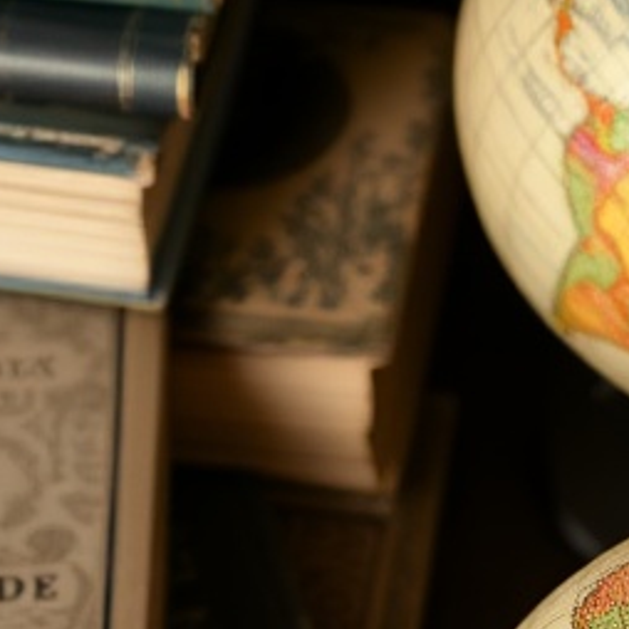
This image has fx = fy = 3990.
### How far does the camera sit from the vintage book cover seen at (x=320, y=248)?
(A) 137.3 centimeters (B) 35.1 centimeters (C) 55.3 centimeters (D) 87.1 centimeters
D

